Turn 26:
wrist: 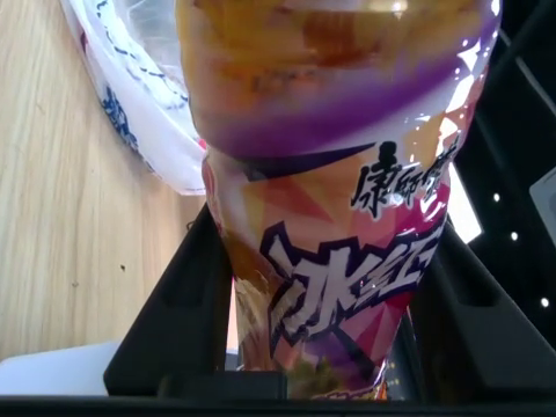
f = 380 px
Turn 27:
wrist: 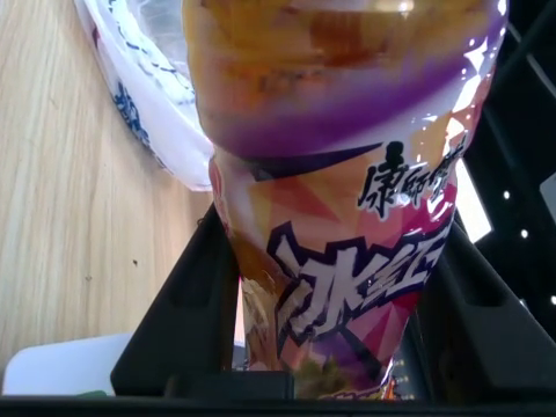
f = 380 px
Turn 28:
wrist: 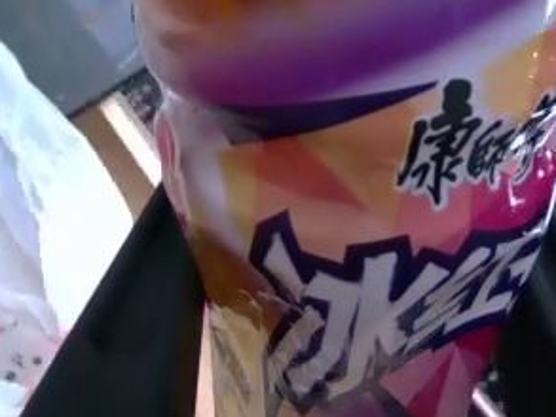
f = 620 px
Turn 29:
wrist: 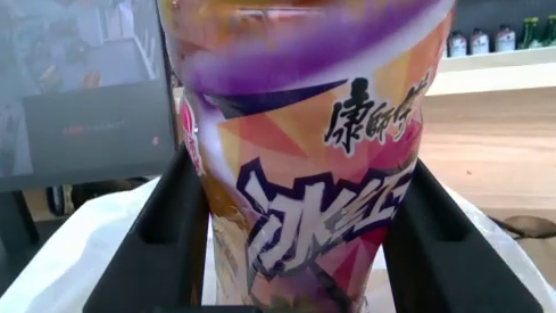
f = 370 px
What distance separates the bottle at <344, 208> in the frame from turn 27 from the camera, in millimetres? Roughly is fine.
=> 70
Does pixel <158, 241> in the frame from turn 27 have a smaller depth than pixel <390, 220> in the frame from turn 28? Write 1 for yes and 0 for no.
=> 0
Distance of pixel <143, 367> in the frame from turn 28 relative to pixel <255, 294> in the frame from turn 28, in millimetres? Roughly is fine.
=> 17
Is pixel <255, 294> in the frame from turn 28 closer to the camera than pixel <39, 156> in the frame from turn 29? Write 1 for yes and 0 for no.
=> 1
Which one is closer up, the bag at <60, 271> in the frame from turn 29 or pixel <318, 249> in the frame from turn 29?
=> pixel <318, 249> in the frame from turn 29
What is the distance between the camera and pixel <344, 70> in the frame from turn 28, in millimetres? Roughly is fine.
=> 62
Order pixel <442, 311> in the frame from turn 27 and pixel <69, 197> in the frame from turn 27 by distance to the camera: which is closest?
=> pixel <442, 311> in the frame from turn 27
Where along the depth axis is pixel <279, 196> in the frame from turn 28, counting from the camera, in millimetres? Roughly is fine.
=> 73
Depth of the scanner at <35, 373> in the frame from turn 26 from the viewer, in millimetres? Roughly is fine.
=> 118
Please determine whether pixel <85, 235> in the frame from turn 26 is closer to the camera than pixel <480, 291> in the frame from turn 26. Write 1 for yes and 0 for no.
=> 0
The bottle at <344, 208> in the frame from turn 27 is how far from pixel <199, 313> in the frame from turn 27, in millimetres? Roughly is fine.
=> 37
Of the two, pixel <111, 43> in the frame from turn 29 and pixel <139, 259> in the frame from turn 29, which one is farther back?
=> pixel <111, 43> in the frame from turn 29
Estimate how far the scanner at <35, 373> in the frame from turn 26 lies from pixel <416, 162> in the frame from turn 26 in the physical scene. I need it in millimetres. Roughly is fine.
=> 127
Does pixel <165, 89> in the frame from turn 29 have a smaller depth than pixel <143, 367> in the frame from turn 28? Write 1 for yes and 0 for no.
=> 0
